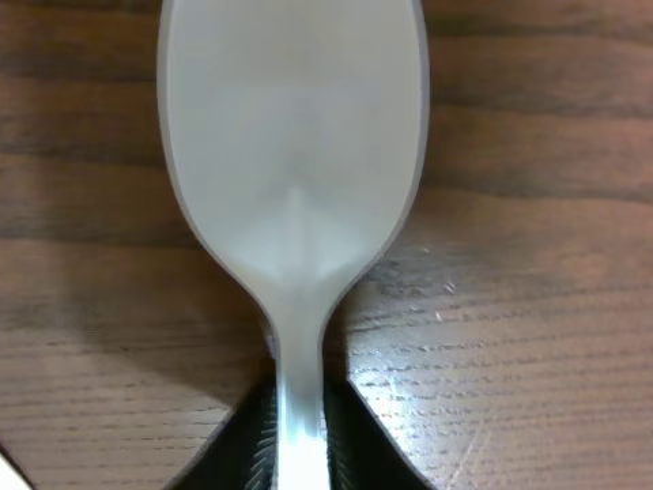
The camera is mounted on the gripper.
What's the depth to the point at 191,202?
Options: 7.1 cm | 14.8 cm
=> 7.1 cm
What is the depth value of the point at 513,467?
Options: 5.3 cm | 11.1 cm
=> 11.1 cm
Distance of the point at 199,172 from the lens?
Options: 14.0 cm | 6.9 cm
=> 6.9 cm
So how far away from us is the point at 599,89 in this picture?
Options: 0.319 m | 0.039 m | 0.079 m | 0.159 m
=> 0.079 m
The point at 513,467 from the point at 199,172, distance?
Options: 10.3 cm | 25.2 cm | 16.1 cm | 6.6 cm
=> 10.3 cm
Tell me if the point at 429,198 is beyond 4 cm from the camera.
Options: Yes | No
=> Yes
